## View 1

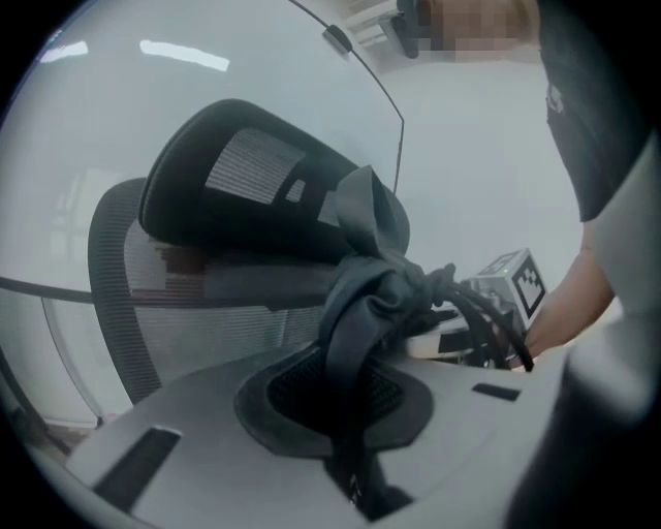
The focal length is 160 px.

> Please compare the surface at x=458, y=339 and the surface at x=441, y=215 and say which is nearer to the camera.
The surface at x=458, y=339 is nearer the lens.
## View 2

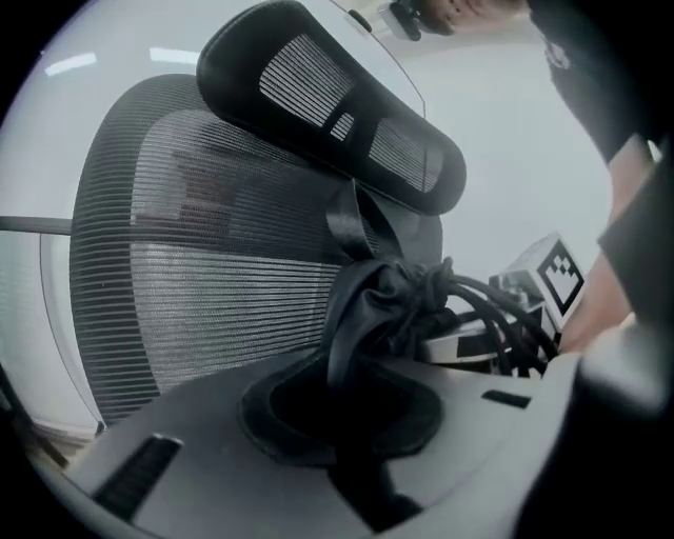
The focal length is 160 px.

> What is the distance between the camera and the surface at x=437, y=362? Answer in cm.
The camera is 12.0 cm from the surface at x=437, y=362.
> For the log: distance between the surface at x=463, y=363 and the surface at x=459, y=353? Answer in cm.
They're about 1.4 cm apart.
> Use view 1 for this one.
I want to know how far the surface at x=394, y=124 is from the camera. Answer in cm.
It's about 53.2 cm away.
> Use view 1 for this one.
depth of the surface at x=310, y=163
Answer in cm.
Roughly 19.8 cm.
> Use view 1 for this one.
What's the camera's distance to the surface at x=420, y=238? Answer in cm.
Somewhere near 68.2 cm.
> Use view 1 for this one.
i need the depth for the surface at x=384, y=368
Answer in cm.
Its depth is about 7.1 cm.
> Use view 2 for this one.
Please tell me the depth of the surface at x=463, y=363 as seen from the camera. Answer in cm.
Looks like 10.7 cm.
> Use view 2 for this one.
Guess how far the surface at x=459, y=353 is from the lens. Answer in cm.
The camera is 10.7 cm from the surface at x=459, y=353.
